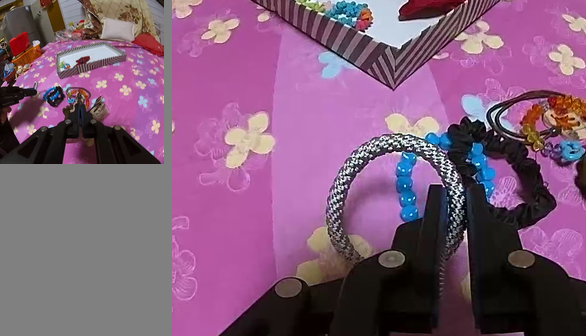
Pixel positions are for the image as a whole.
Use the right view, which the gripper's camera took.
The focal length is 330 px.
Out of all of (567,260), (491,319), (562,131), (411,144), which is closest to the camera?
(491,319)

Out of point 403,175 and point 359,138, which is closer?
point 403,175

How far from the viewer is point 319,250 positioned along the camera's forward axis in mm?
170

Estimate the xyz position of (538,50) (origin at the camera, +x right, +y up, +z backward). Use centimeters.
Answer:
(13.8, 10.1, -25.4)

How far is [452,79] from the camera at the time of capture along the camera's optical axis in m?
0.233

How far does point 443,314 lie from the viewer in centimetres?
15.3

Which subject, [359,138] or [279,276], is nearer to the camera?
[279,276]

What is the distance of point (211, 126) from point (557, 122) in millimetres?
240

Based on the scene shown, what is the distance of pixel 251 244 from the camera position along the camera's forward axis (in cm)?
17.0

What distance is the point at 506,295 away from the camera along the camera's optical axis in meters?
0.072

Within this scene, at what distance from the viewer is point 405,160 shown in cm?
19.1

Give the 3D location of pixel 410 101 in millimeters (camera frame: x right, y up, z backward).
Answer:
(21, 45, -221)

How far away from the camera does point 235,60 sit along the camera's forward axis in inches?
9.49

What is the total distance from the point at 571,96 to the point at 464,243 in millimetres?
143

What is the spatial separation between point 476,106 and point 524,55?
8.1cm

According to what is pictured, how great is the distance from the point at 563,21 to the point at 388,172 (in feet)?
0.834

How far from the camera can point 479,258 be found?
3.27 inches
